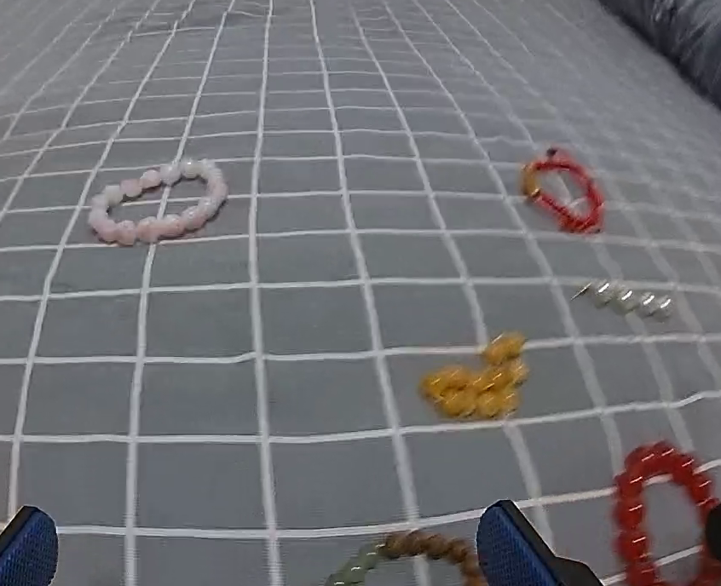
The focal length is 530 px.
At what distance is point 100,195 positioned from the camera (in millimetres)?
260

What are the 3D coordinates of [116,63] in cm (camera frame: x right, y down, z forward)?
(-21.7, -22.7, 42.5)

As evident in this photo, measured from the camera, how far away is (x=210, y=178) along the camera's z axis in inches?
10.97

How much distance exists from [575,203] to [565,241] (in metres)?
0.049

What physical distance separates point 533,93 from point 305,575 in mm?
457

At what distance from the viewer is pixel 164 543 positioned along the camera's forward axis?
153 millimetres

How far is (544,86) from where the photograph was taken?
48.1 centimetres

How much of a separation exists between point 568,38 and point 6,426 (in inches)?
30.18

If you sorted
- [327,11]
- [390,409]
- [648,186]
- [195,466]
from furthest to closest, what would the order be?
1. [327,11]
2. [648,186]
3. [390,409]
4. [195,466]

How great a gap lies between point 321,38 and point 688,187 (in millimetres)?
370

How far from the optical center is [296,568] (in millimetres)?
155

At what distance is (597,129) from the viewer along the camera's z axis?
1.389ft

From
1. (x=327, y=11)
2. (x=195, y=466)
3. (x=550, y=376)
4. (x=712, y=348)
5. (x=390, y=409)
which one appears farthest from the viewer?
(x=327, y=11)

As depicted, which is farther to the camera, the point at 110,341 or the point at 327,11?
the point at 327,11

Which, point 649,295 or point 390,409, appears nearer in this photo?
point 390,409

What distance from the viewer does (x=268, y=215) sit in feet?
0.888

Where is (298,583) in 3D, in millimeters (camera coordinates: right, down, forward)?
(-18, 94, 151)

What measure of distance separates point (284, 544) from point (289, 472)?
2.7 cm

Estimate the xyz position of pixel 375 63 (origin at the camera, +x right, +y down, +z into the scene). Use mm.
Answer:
(21, -213, 454)

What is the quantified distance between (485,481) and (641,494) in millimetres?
74

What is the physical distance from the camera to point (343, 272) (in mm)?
246

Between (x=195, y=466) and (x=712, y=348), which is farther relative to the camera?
(x=712, y=348)

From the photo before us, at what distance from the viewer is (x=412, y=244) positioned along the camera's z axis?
26.7 centimetres
